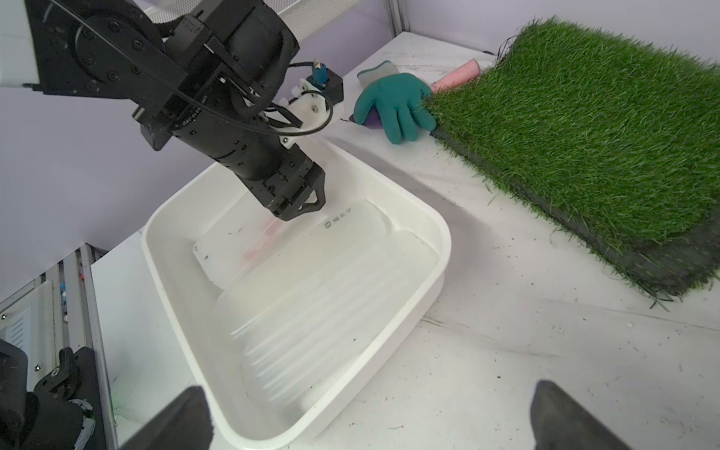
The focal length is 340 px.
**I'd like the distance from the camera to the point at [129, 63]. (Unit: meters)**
Roughly 0.217m.

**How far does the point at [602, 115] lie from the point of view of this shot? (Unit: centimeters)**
Roughly 38.8cm.

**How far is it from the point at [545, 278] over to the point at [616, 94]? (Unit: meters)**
Roughly 0.244m.

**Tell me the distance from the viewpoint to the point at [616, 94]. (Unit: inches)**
Roughly 15.5in.

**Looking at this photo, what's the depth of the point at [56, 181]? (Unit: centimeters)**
Roughly 51.8cm.

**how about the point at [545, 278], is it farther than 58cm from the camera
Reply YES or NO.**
NO.

